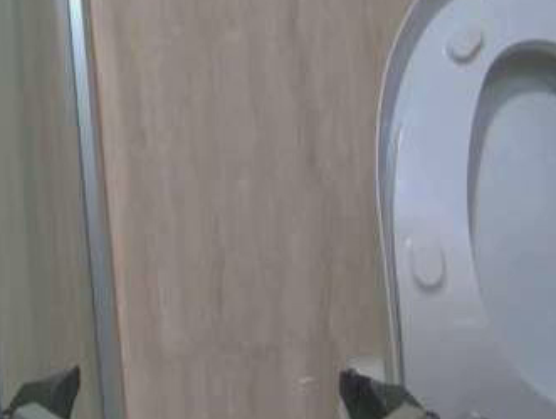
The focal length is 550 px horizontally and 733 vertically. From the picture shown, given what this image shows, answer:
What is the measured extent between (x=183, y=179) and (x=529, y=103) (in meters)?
0.524

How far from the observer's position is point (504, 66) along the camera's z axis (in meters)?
0.689

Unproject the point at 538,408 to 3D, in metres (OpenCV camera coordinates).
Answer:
(0.240, 0.140, 0.558)

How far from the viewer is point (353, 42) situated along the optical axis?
95.3 centimetres

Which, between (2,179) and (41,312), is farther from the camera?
(41,312)

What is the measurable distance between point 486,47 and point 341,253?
350 mm

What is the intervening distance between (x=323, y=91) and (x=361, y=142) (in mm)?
90

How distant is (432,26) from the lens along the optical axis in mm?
711

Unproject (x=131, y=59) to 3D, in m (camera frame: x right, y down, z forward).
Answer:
(-0.265, -0.201, 0.954)

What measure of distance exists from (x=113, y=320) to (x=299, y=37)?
1.602 ft

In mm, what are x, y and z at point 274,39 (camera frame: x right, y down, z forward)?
(-12, -218, 955)

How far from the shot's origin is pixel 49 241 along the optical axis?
791 millimetres

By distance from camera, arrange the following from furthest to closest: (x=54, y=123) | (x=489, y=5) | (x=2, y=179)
(x=54, y=123) → (x=489, y=5) → (x=2, y=179)

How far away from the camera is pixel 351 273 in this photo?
932 mm

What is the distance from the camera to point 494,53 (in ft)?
2.211

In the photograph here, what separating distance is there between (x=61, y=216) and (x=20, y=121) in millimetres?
169

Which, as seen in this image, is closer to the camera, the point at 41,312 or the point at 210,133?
the point at 41,312

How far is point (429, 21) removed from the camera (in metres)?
0.714

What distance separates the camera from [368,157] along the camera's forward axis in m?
0.939

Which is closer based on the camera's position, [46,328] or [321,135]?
[46,328]

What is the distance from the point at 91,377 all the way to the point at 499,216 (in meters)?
0.634

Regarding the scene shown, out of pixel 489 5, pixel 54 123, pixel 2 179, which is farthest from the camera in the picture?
pixel 54 123

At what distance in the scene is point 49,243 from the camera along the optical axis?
31.13 inches
